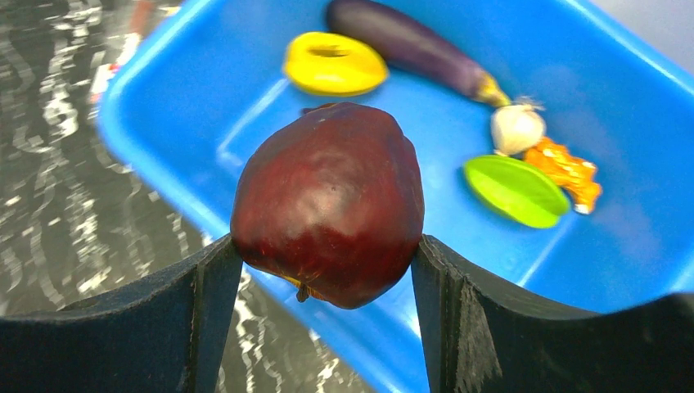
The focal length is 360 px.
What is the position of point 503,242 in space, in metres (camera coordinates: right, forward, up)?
(0.156, 0.354, -0.043)

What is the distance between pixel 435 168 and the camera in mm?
364

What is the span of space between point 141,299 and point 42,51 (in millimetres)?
453

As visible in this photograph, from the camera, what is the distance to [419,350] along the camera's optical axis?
1.071ft

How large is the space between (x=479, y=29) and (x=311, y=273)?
310 millimetres

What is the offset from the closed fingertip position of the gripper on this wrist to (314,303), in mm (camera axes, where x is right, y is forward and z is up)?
(-13, 75, -48)

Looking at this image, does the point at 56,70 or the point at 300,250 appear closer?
the point at 300,250

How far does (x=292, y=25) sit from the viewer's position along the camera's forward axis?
1.083 ft

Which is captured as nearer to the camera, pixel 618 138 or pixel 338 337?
pixel 338 337

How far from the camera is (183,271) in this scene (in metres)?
0.097

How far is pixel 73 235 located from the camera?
35.2 centimetres

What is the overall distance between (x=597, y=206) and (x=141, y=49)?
0.417 m

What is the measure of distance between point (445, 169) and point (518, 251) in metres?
0.109

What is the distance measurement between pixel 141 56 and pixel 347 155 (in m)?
0.208

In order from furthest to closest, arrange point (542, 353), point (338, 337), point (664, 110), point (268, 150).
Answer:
point (664, 110)
point (338, 337)
point (268, 150)
point (542, 353)

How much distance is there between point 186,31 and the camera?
0.253 m

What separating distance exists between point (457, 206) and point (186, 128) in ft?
0.876

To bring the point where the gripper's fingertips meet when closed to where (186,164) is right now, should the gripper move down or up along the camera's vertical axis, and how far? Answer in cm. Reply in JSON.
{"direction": "up", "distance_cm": 4.6}

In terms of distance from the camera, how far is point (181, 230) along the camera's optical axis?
354mm

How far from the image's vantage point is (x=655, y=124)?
27.7cm

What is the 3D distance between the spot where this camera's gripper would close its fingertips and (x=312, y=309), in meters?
0.091

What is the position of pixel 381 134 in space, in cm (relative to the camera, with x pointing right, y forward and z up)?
(1.3, 13.2, 2.4)

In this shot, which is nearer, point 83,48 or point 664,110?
point 664,110

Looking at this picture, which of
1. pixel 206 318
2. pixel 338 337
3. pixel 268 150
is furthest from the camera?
pixel 338 337

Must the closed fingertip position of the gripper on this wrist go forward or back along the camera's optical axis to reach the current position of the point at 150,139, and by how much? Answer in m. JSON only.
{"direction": "forward", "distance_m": 0.113}

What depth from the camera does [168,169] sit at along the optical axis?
0.239 m

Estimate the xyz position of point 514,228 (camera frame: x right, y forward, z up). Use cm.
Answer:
(16.8, 35.6, -2.8)
